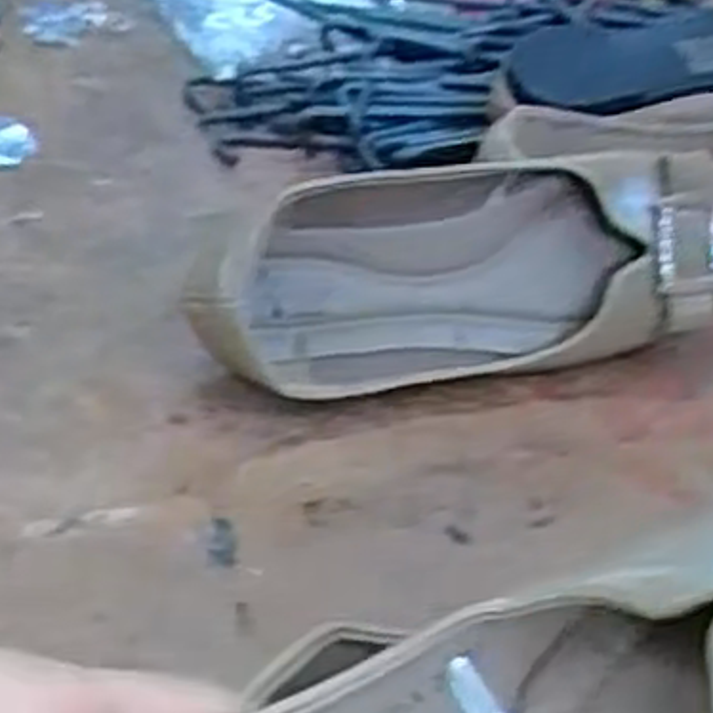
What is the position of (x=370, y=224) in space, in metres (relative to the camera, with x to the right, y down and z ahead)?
(0.006, -0.053, 0.547)

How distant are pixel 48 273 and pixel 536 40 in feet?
0.858

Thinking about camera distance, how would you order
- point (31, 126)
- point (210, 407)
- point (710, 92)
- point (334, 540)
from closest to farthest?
point (334, 540) → point (210, 407) → point (710, 92) → point (31, 126)

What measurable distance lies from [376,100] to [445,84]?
0.122ft

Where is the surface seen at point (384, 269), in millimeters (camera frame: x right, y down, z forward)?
(11, -35, 551)

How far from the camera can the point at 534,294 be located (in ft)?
1.810

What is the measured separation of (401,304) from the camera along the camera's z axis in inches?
21.79

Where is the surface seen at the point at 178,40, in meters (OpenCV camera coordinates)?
(-0.100, -0.176, 0.767)

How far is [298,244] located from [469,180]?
7.3 cm

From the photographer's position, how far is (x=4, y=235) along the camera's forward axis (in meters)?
0.632

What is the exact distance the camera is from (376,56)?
0.736m

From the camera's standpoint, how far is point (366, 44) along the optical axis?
2.472ft

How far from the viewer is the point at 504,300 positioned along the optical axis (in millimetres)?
553

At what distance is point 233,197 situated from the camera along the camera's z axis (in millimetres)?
657

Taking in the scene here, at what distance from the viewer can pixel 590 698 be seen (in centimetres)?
28.6

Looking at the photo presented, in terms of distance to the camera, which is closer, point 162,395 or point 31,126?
point 162,395

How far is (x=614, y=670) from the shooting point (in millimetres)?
288

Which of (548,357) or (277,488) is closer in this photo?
(277,488)

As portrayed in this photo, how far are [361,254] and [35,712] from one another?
330 millimetres

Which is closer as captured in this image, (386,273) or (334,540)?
(334,540)

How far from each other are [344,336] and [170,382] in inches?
2.84

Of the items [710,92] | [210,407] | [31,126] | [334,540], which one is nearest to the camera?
[334,540]

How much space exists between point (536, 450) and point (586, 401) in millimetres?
42
